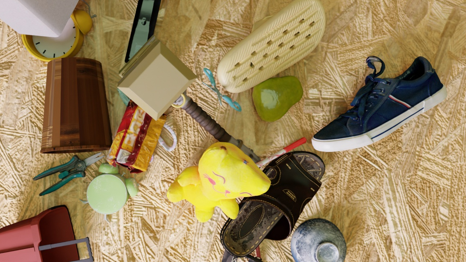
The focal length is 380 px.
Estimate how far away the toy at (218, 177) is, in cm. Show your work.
Edges: (195, 216), (253, 161)
Physical span across the line of sight: about 14.9 cm
Span in pixels = sqrt((253 - 195)^2 + (216 - 161)^2) = 80 px
Depth = focal length * physical span / span in pixels = 380 * 14.9 / 80 = 70.8 cm
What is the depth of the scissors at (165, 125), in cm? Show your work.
Edges: (117, 89), (151, 161)
Physical span across the line of sight: about 16.5 cm
Span in pixels = sqrt((151 - 117)^2 + (161 - 89)^2) = 80 px
Depth = focal length * physical span / span in pixels = 380 * 16.5 / 80 = 78.4 cm
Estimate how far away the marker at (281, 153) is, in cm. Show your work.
Edges: (257, 165), (306, 139)
Physical span across the line of sight: about 11.3 cm
Span in pixels = sqrt((306 - 257)^2 + (165 - 139)^2) = 55 px
Depth = focal length * physical span / span in pixels = 380 * 11.3 / 55 = 78.1 cm
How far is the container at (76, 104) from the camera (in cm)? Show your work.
Edges: (75, 56), (75, 152)
Physical span across the line of sight: about 18.3 cm
Span in pixels = 152 - 56 = 96 px
Depth = focal length * physical span / span in pixels = 380 * 18.3 / 96 = 72.4 cm
